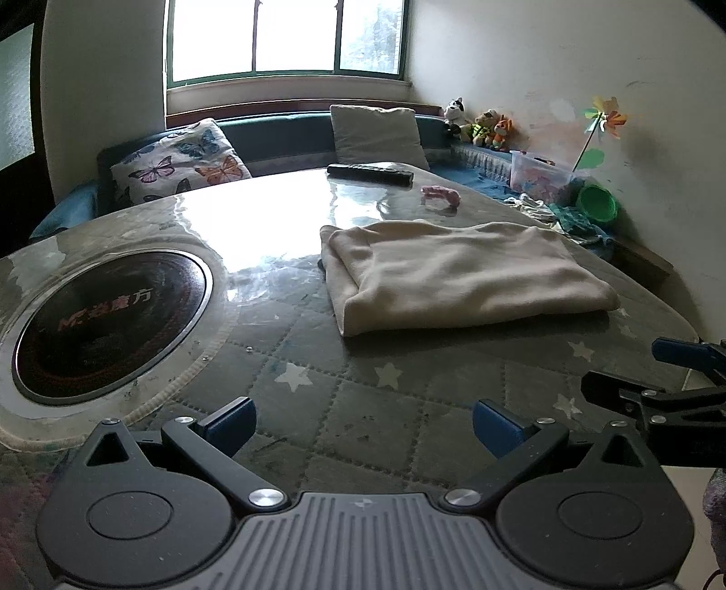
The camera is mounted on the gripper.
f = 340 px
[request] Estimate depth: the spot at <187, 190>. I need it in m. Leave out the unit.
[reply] 1.254
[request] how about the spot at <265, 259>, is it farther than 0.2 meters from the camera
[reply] Yes
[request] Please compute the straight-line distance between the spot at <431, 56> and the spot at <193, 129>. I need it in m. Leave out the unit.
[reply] 2.123
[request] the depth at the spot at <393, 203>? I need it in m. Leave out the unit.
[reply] 0.483
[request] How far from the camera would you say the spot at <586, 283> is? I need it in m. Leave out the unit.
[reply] 0.284
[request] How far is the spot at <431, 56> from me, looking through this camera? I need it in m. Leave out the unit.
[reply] 2.207
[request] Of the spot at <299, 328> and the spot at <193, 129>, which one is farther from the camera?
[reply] spot at <193, 129>
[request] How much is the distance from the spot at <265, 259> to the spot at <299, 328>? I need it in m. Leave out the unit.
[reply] 0.118
